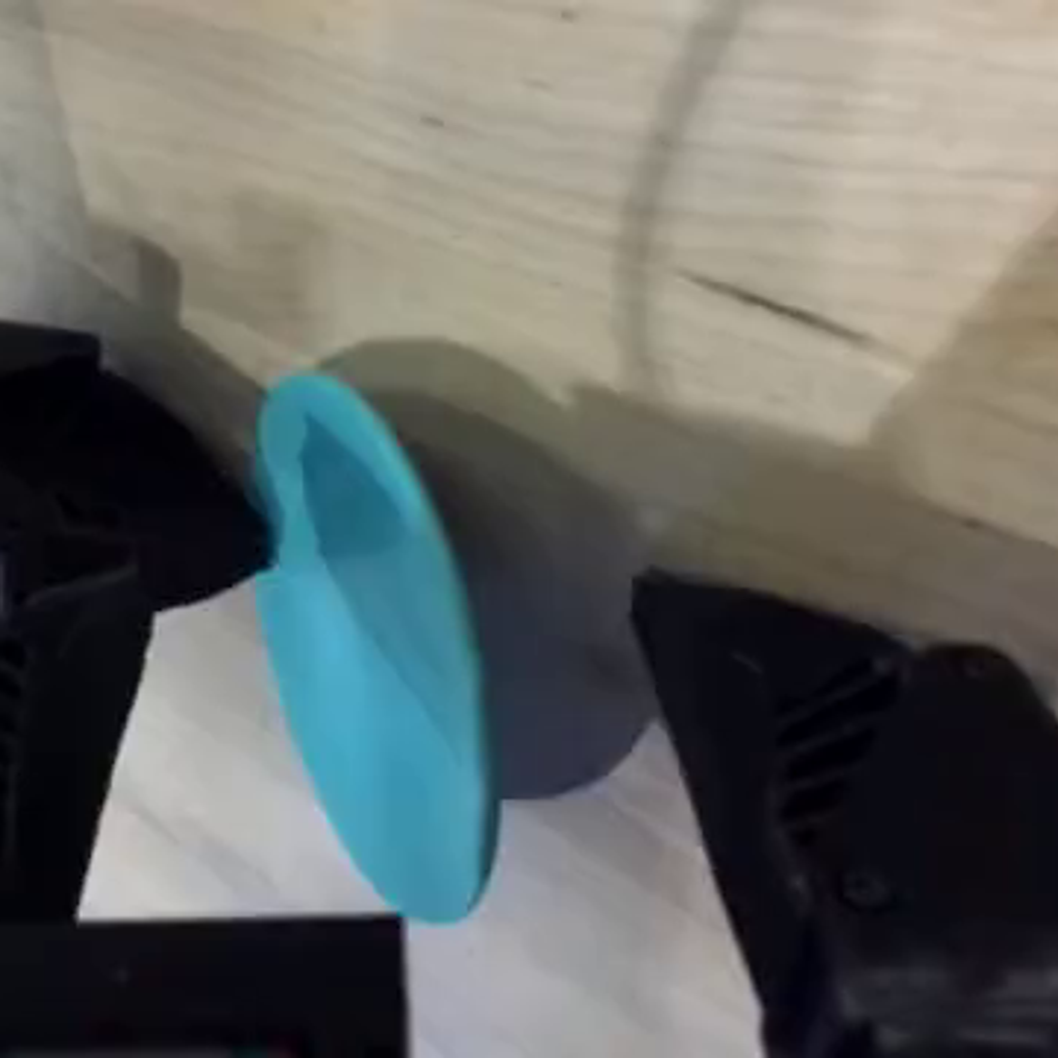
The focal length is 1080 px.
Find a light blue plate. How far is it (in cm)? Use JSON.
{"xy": [357, 589], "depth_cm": 24.0}
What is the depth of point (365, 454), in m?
0.197
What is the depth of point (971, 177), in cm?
14.9
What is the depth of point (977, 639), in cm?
17.4
